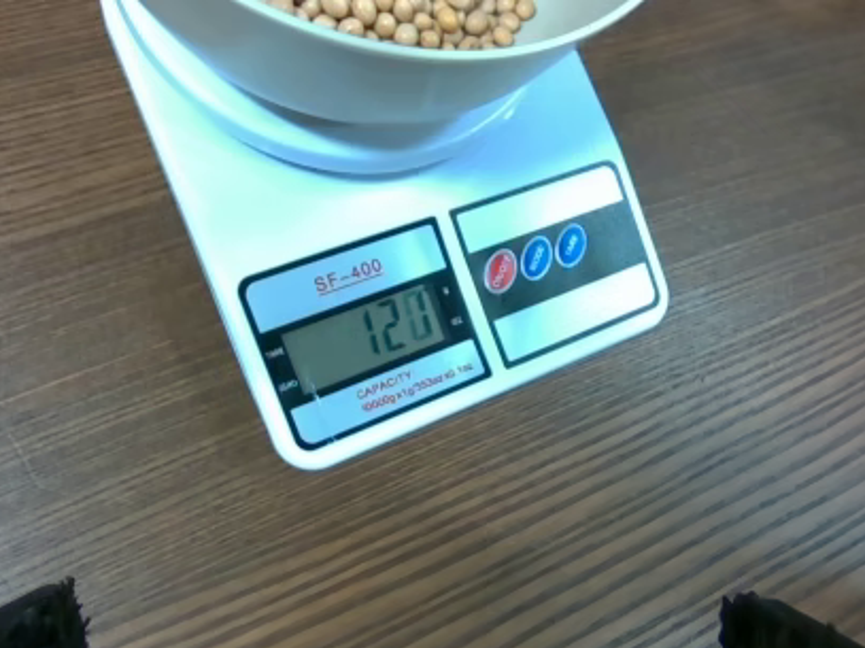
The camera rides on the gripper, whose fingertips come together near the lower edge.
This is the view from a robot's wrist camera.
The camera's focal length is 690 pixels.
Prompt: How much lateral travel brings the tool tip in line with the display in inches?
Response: Left by 0.5 inches

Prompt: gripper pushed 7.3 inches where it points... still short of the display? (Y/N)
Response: N

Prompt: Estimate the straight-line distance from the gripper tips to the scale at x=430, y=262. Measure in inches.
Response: Approximately 5.8 inches

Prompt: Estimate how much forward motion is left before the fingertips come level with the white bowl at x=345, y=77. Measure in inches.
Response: Approximately 3.7 inches

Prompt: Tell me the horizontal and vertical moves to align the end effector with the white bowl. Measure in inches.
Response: Left by 0.6 inches, then up by 2.6 inches

